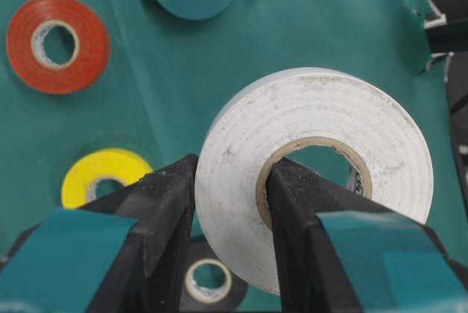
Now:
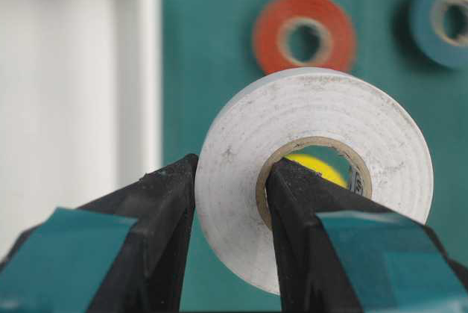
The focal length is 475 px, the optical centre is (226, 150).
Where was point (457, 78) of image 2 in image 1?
[222, 24]
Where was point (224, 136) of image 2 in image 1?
moved
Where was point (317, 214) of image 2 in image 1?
on the gripper
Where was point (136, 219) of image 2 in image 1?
on the gripper
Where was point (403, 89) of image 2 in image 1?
[173, 54]
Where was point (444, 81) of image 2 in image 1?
[210, 32]
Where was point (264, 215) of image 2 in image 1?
moved
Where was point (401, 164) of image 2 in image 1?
moved
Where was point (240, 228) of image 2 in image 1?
moved
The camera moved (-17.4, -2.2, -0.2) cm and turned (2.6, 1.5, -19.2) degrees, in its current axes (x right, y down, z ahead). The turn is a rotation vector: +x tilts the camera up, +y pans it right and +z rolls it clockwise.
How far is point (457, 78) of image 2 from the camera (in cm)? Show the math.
In image 1: (222, 24)
Lens distortion: small
With the camera's turn undone = (222, 24) rotated by (-2.6, -1.5, 19.2) degrees = (248, 50)
Disparity in x = 248 - 457 = -209 px
Pixels from centre = 248 - 226 = 22 px
Depth = (focal length × move right - pixels from centre × move ahead) / disparity = (475 × (-17.4) - 22 × (-0.2)) / (-209) = (-8265 - (-4.4)) / (-209) = -8260.6 / (-209) = 39.5 cm
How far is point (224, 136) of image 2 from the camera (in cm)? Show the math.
In image 1: it moved, so can't triangulate
Depth by eye ≈ 14.3 cm
